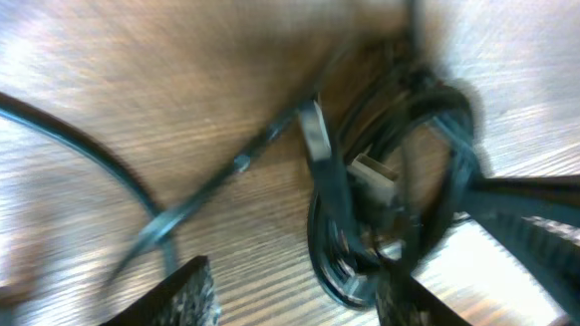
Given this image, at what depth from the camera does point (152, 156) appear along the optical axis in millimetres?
99

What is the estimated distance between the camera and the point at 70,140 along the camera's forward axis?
0.088 metres

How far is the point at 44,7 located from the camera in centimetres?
7.7

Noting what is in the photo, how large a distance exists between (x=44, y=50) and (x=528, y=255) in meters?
0.191

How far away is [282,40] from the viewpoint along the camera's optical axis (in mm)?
105

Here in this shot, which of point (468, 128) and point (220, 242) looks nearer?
point (220, 242)

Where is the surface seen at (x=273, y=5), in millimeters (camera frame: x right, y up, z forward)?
(-5, 49, 100)

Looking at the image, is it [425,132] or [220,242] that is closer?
[220,242]

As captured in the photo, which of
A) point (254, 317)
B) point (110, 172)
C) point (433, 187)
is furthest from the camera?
point (433, 187)

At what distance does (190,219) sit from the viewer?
11.1 centimetres

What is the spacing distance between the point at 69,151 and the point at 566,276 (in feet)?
0.614

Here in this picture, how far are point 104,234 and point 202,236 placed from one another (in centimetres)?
3.1

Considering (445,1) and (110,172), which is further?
(445,1)

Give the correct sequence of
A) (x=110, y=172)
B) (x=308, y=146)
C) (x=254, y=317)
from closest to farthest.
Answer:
(x=110, y=172) → (x=308, y=146) → (x=254, y=317)

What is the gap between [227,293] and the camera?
0.128 m

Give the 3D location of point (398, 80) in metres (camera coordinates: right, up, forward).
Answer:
(0.044, 0.034, 0.129)

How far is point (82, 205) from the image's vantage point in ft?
0.311

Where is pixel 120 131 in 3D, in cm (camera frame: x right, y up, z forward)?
(-4.8, 0.9, 9.3)

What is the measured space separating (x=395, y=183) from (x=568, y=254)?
3.39 inches

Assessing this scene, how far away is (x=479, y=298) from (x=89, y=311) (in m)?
0.246

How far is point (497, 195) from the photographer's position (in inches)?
5.70

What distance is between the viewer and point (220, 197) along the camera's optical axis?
0.114 metres
